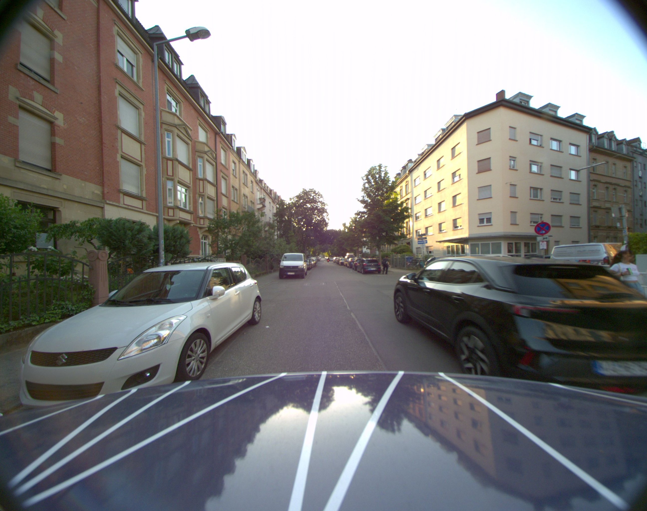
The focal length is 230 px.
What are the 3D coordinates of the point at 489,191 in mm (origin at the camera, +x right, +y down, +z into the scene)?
(16726, -6755, 23107)

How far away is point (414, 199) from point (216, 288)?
129 feet

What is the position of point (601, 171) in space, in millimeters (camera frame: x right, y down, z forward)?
(35589, -11090, 29168)

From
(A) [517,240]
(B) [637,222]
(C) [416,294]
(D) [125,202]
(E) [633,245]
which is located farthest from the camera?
(B) [637,222]

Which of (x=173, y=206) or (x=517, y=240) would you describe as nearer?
(x=173, y=206)

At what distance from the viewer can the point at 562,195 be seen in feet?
85.3

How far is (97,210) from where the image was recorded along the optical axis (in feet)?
37.4

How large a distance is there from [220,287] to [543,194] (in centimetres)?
3351

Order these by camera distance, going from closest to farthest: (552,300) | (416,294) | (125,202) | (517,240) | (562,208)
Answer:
1. (552,300)
2. (416,294)
3. (125,202)
4. (517,240)
5. (562,208)

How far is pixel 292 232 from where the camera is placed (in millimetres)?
39909

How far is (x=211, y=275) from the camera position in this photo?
3.99m

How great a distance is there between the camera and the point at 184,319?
9.75ft

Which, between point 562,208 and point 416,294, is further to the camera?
point 562,208

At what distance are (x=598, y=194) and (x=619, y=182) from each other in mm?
5981

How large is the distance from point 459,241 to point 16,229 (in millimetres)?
28965

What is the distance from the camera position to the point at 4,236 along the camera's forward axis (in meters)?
3.73

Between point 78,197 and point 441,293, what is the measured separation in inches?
605

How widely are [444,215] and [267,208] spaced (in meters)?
32.6

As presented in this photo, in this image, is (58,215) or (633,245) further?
(58,215)

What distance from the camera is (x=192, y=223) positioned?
1857cm

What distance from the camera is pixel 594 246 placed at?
935 centimetres

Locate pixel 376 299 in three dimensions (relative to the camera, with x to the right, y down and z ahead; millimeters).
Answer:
(1931, 1560, 8525)

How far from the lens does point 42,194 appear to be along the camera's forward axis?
9.10 metres
